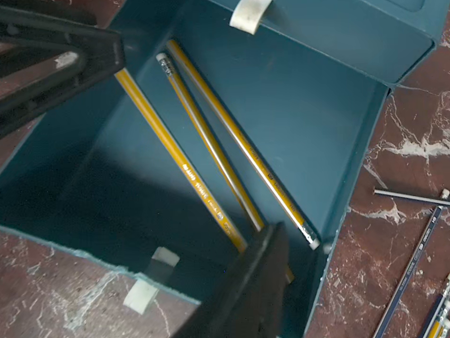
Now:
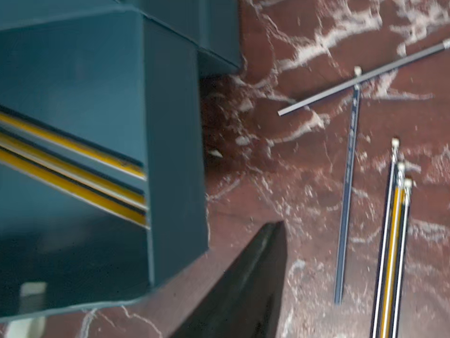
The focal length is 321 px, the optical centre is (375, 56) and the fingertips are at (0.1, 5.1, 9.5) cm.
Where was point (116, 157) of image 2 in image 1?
[264, 164]
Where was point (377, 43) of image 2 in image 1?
out of view
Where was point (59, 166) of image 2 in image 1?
[205, 133]
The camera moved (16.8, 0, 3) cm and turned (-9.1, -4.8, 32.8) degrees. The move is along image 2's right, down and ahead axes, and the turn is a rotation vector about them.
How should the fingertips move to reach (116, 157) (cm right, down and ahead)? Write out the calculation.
Match in image 1: (264, 164)
Lens distortion: small
Without the rotation = (264, 164) rotated by (9.1, 4.8, -32.8) degrees = (354, 143)
Disparity in x = 354 − 116 = 238 px
Pixels from centre = 354 − 375 = -21 px
Depth = (focal length × move right − pixels from centre × move ahead) / disparity = (321 × 16.8 − (-21) × 3) / 238 = (5392.8 − (-63)) / 238 = 5455.8 / 238 = 22.9 cm
Right of the camera ≈ -18.5 cm
Down from the camera ≈ 6.8 cm
Offset = (right, down, depth) − fingertips = (-18.5, 6.8, 22.9) − (0.1, 5.1, 9.5) = (-18.6, 1.7, 13.4) cm
Between the fingers? no
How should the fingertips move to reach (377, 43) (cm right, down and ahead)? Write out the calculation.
Match in image 1: out of view, so can't triangulate
Depth ≈ 32.9 cm
Right of the camera ≈ 0.3 cm
Down from the camera ≈ -1.2 cm
Offset = (right, down, depth) − fingertips = (0.3, -1.2, 32.9) − (0.1, 5.1, 9.5) = (0.2, -6.3, 23.4) cm
Between the fingers? no
